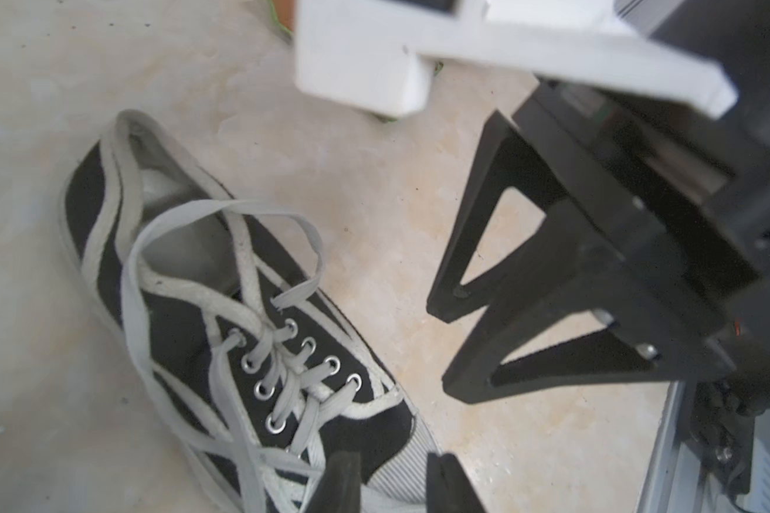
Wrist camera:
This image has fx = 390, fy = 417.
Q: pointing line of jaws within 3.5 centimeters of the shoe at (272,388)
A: Nope.
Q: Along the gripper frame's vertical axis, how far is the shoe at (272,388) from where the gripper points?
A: 3.6 centimeters down.
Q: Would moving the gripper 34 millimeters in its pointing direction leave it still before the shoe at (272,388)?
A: Yep.
